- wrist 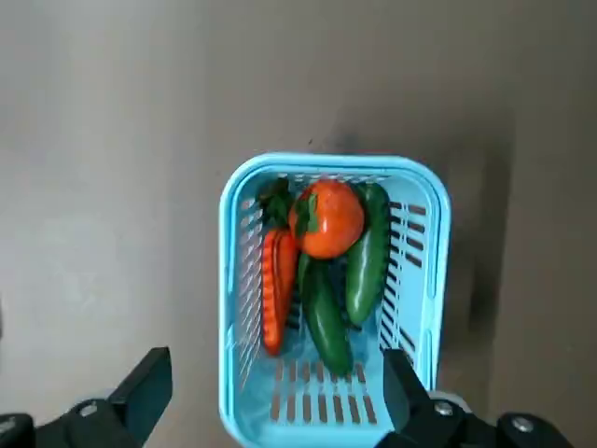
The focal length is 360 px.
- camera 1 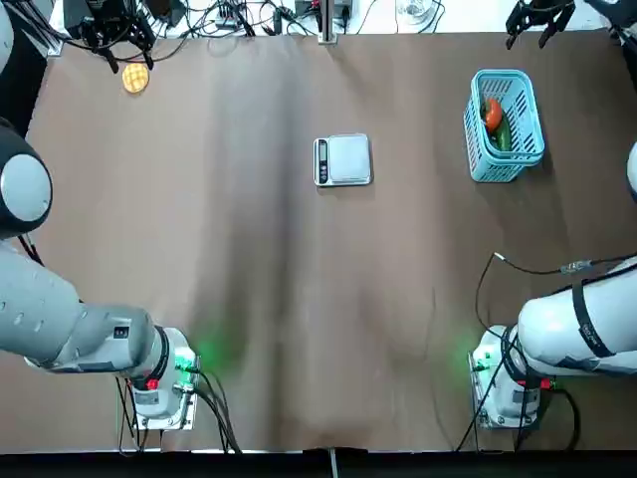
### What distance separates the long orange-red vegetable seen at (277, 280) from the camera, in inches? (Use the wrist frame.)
Along the camera's viewing axis, the long orange-red vegetable seen at (277, 280) is 16.9 inches out.

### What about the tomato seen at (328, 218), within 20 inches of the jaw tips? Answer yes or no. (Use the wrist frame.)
Yes

